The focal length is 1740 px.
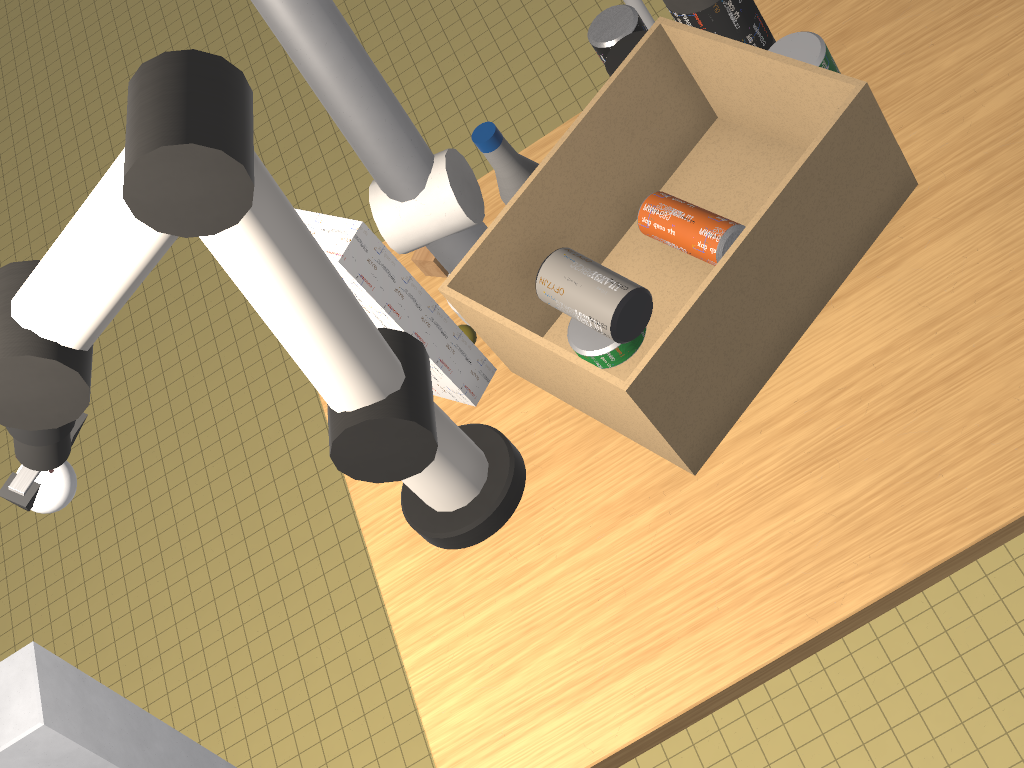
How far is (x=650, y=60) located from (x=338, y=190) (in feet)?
6.098

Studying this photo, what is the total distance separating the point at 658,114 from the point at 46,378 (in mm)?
778

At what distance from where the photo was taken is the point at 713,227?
1890 mm

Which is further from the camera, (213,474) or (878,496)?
(213,474)

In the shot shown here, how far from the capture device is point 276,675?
3.078 m

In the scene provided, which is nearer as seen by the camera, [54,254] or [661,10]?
[54,254]

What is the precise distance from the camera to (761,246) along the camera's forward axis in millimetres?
1726

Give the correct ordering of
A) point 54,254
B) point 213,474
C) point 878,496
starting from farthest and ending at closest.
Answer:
1. point 213,474
2. point 878,496
3. point 54,254

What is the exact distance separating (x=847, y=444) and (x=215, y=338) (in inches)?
85.30

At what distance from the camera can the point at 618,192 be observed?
1.993 metres

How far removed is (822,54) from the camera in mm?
1877

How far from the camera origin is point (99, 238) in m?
1.512

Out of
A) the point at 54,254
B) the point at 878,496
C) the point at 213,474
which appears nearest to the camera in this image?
the point at 54,254

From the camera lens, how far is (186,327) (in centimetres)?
372.9

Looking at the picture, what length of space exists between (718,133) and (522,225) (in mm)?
289

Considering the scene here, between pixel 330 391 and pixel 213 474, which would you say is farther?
pixel 213 474

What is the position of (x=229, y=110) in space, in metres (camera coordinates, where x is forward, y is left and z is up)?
(1.463, 0.238, 0.231)

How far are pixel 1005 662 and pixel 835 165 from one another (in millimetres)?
988

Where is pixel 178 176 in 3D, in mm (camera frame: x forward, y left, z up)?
(1439, 277, 172)

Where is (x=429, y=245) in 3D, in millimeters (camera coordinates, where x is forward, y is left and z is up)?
(1971, 94, 157)

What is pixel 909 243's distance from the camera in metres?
1.822

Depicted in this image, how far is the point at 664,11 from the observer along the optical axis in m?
3.527

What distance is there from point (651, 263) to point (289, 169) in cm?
201.1
